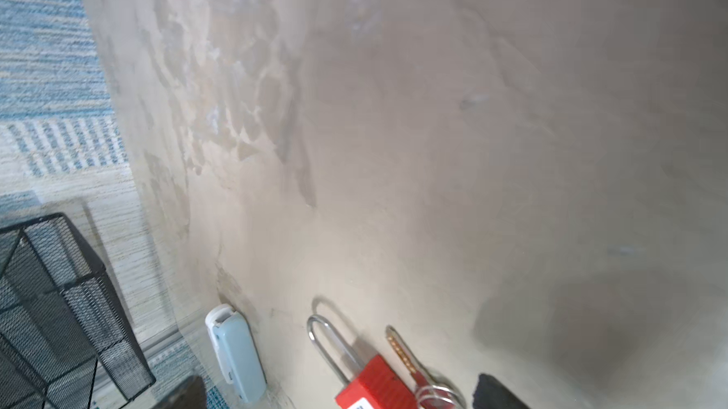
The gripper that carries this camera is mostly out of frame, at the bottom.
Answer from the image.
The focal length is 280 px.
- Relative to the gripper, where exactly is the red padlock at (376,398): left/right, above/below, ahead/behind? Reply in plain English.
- Estimate: 2 cm right, 4 cm down and 3 cm forward.
